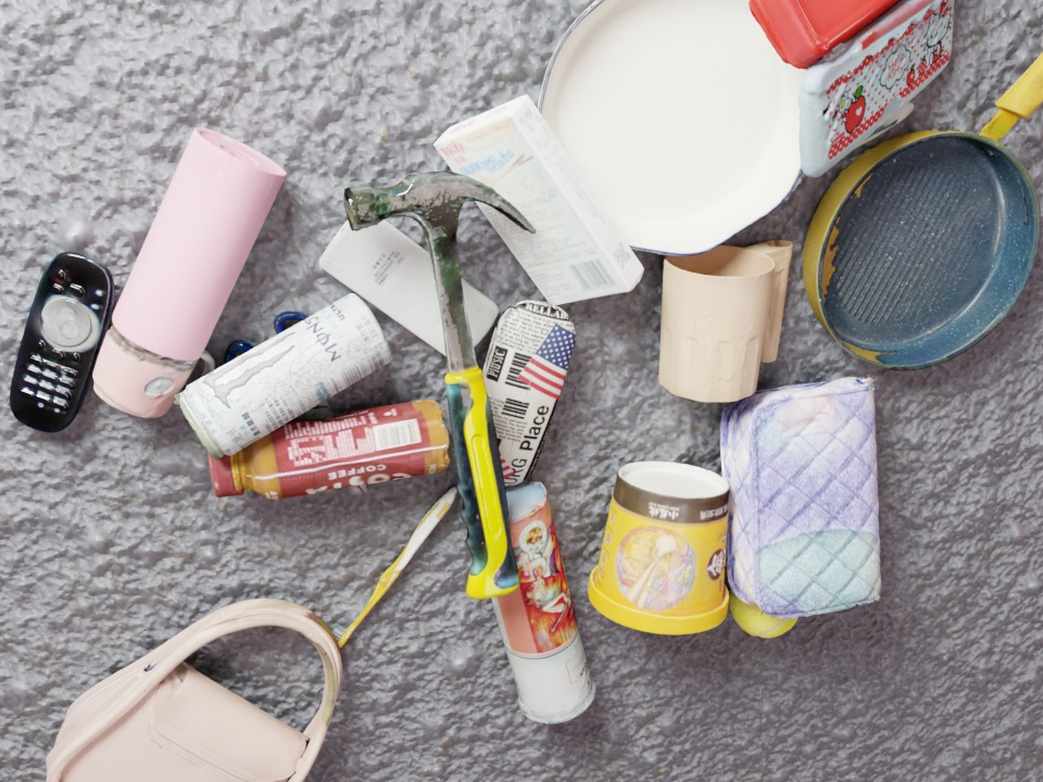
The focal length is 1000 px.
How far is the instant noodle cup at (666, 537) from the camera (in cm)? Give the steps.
Edge pixels: (660, 461), (661, 635)
Physical size across the line of sight ≈ 14.6 cm
Size in pixels = √((661 - 660)² + (635 - 461)²) = 174 px
Depth = focal length · physical size / size in pixels = 1000 · 14.6 / 174 = 83.9 cm
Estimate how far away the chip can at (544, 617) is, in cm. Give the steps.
Edge pixels: (508, 490), (564, 723)
Physical size across the line of sight ≈ 20.5 cm
Size in pixels = √((564 - 508)² + (723 - 490)²) = 240 px
Depth = focal length · physical size / size in pixels = 1000 · 20.5 / 240 = 85.4 cm
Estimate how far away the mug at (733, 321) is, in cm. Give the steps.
Edge pixels: (724, 245), (724, 403)
Physical size across the line of sight ≈ 12.5 cm
Size in pixels = 403 - 245 = 158 px
Depth = focal length · physical size / size in pixels = 1000 · 12.5 / 158 = 79.1 cm
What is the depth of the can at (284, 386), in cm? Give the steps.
Edge pixels: (192, 429), (378, 323)
Physical size across the line of sight ≈ 15.3 cm
Size in pixels = √((378 - 192)² + (429 - 323)²) = 214 px
Depth = focal length · physical size / size in pixels = 1000 · 15.3 / 214 = 71.5 cm
